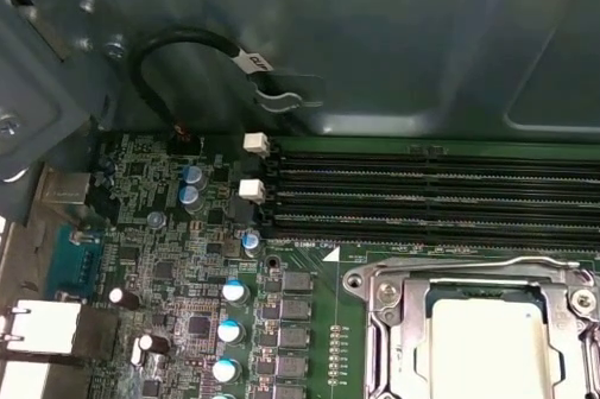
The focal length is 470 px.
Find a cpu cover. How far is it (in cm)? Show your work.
Location: (492, 368)
Endpoints: (429, 365), (547, 365)
Size in pixels = 547 - 429 = 118 px
Actual size: about 4.0 cm
Distance = focal length * actual size / size in pixels = 470 * 4.0 / 118 = 15.9 cm
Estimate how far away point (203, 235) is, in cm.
18.9
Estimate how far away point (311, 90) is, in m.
0.18
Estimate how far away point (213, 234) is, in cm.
18.9
